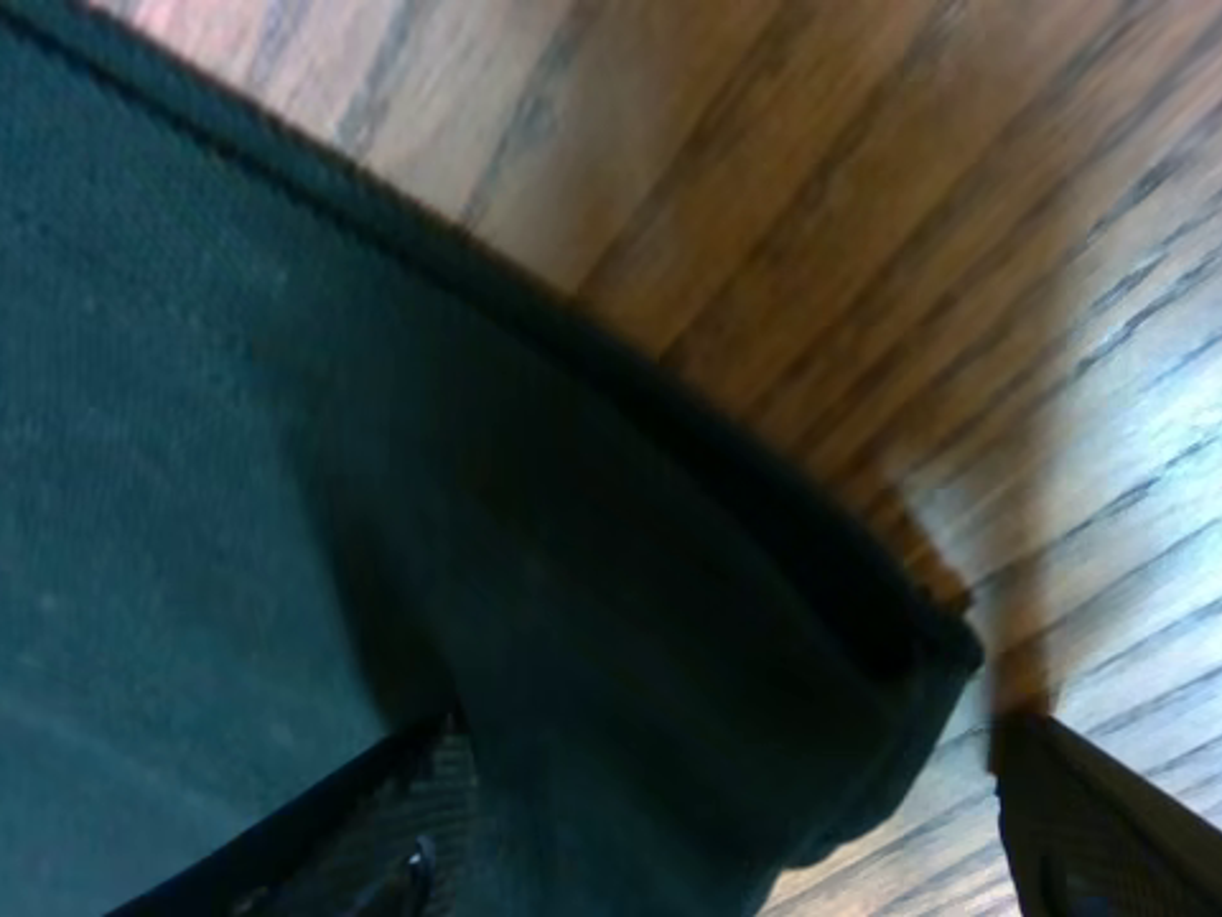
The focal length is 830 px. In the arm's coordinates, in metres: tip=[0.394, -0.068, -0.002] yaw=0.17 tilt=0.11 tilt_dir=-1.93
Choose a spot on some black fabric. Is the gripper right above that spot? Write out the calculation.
Black fabric: at (329, 500)
Where the gripper would land: (731, 758)
Gap right in the picture ≈ -0.041 m
Gap up in the picture ≈ 0.032 m
Picture right, in the arm's axes = (cos(yaw), sin(yaw)) = (cos(0.17), sin(0.17)) = (0.986, 0.169)
Picture up, in the arm's axes = (-sin(yaw), cos(yaw)) = (-0.169, 0.986)
Move = gap right × picture right + gap up × picture up = -0.041 × (0.986, 0.169) + 0.032 × (-0.169, 0.986) = (-0.046, 0.025) m
Target = tip + move = (0.394, -0.068) + (-0.046, 0.025) = (0.348, -0.043) m
Distance to move = √((-0.046)² + 0.025²) = 0.052 m
Lined up (within 0.02 m)? 0.052 ≥ 0.02, so no
